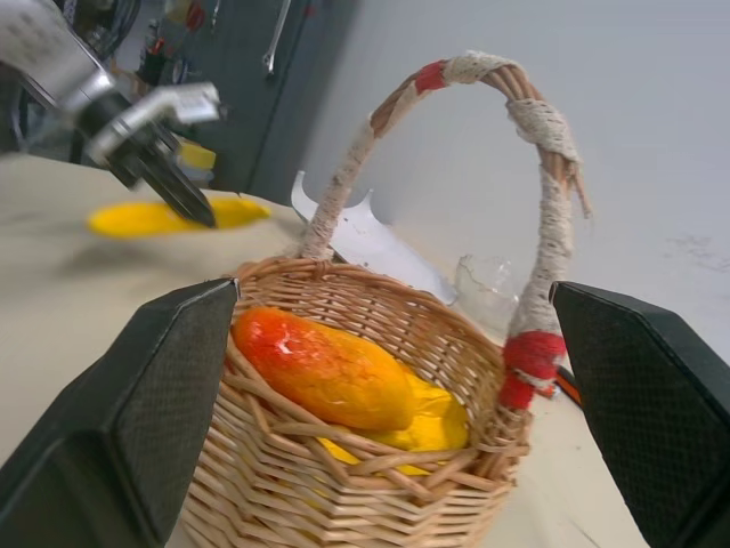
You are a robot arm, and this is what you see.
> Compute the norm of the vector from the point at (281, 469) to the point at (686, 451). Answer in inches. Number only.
5.9
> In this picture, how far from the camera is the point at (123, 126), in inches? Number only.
12.2
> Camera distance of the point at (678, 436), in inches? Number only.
2.4
